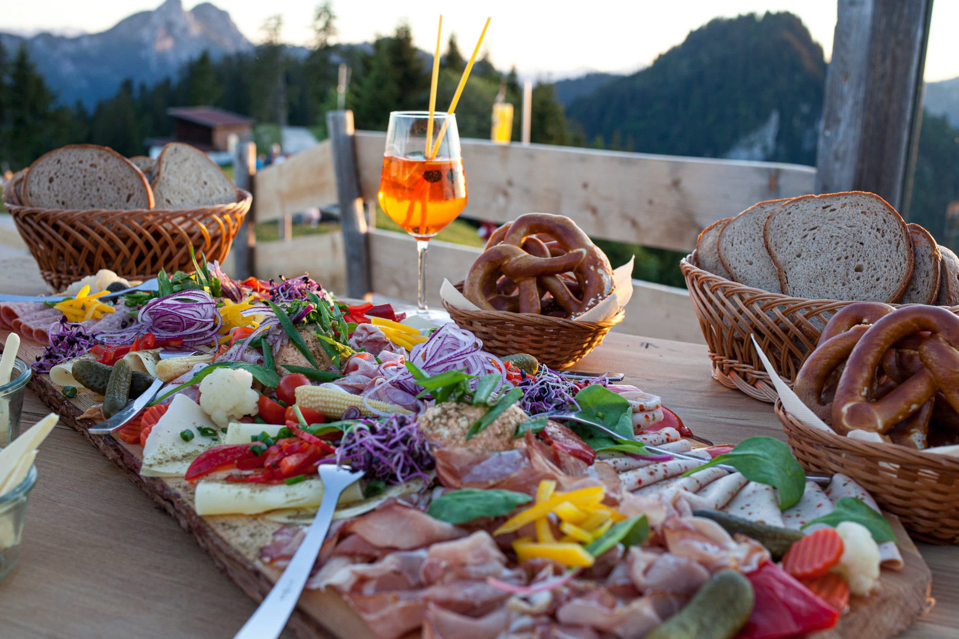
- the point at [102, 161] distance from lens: 113 centimetres.
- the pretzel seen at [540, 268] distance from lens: 84 centimetres.
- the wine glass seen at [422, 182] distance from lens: 93 centimetres.
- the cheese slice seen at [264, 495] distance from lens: 58 centimetres.
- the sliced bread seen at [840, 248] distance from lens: 81 centimetres.
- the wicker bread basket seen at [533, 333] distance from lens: 80 centimetres.
